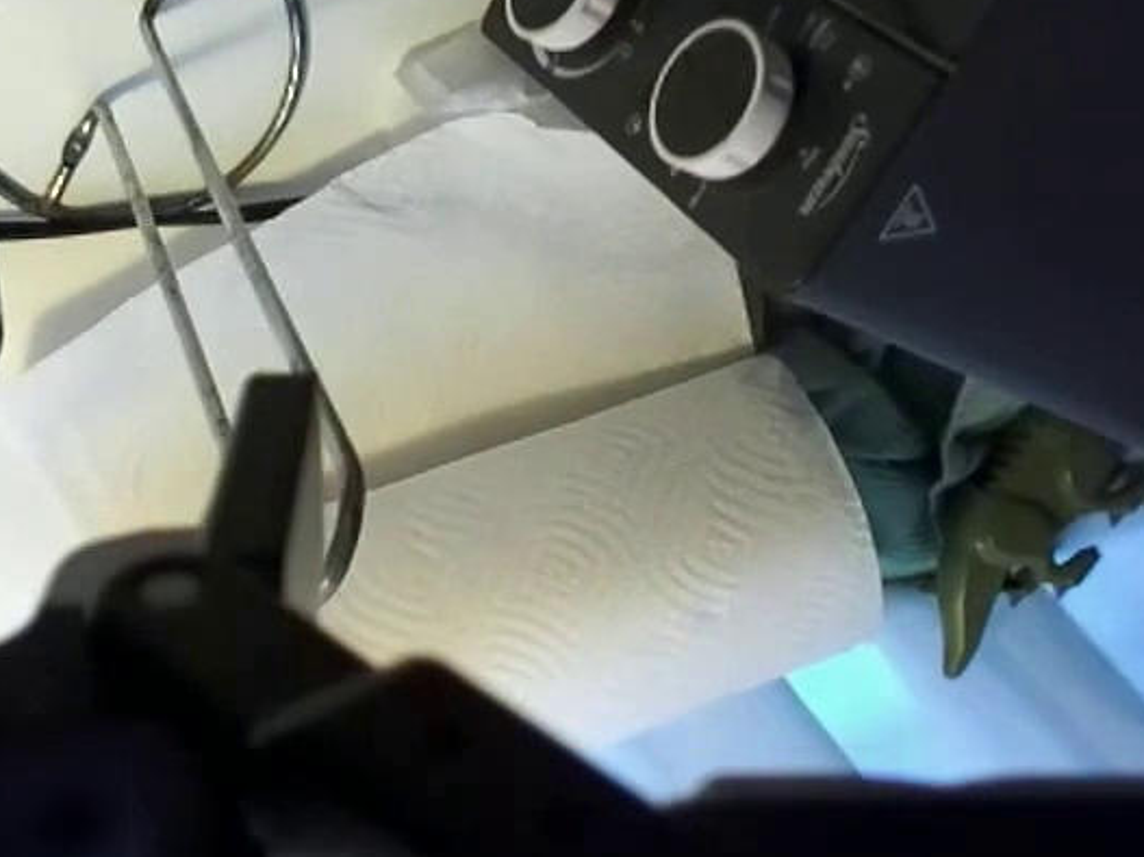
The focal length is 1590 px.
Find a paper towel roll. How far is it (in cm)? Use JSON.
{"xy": [624, 563], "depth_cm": 57.0}
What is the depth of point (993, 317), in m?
0.43
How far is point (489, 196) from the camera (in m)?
0.58
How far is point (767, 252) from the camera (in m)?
0.41
